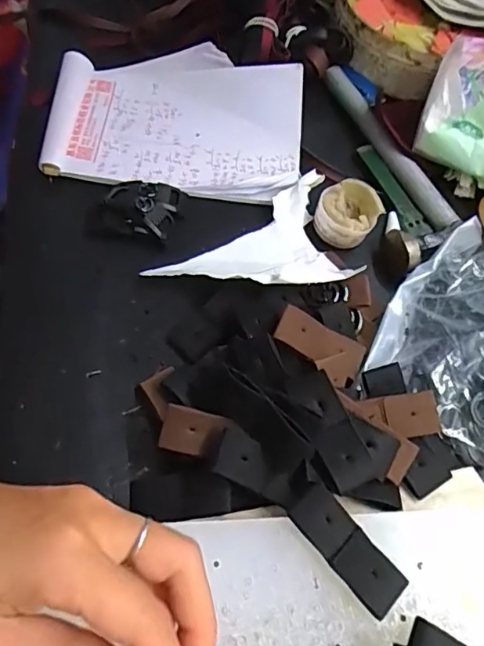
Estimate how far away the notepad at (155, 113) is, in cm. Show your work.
Endpoints: (52, 98), (301, 134)
Actual size ~ 22.1 cm
Size in pixels = sqrt((301 - 52)**2 + (134 - 98)**2) = 252 px
Focal length ~ 530 px
Distance = focal length * actual size / size in pixels = 530 * 22.1 / 252 = 46.5 cm
